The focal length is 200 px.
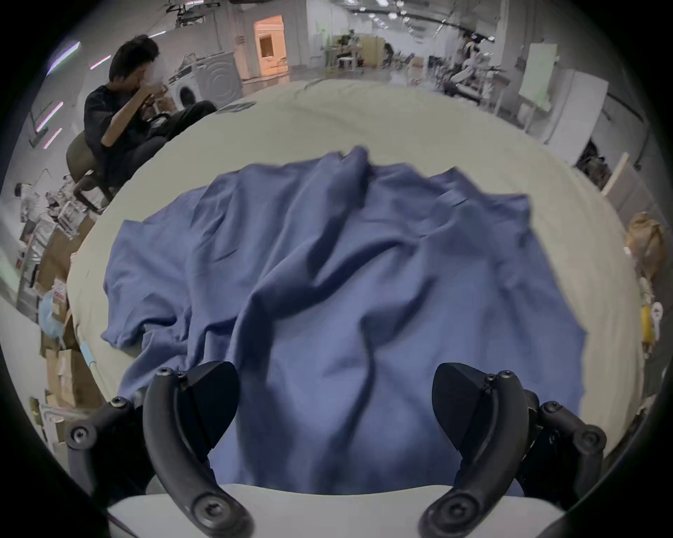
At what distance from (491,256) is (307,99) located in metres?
0.521

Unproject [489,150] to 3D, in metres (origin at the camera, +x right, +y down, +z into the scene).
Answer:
(0.281, -0.219, 0.252)

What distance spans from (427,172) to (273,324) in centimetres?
23.6

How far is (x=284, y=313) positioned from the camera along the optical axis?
16.7 cm

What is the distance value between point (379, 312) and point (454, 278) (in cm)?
8.2

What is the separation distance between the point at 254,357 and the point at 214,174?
246mm

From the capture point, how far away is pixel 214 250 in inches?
7.46

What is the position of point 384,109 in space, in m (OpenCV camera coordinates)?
(0.100, -0.336, 0.323)

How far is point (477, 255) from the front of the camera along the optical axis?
0.173m

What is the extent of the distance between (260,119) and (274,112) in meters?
0.047

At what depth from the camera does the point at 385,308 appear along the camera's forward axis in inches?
5.91

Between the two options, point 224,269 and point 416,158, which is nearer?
point 224,269

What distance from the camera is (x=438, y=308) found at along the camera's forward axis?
0.156 metres

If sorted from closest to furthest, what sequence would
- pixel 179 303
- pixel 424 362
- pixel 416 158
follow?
1. pixel 424 362
2. pixel 179 303
3. pixel 416 158

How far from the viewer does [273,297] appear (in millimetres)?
161

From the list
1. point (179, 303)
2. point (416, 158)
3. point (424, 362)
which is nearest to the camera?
point (424, 362)

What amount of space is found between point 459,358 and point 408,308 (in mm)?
62

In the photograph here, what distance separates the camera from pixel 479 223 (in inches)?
7.19

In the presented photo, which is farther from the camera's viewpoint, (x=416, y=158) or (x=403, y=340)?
(x=416, y=158)

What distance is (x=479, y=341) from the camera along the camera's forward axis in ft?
0.451

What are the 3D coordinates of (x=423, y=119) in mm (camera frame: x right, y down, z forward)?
(173, -302, 301)

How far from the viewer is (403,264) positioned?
171 mm

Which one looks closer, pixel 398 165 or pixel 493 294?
pixel 493 294
